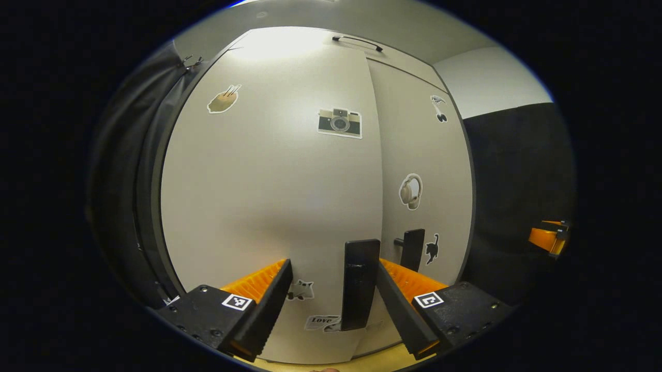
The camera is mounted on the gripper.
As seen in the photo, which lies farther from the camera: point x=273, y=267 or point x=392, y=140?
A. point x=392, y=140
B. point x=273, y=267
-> A.
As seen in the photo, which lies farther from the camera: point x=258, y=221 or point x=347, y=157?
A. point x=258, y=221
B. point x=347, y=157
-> B.
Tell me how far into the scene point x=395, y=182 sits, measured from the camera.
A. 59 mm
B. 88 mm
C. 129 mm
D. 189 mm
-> D.
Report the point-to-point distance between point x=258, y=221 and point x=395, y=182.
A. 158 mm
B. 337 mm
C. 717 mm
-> A.
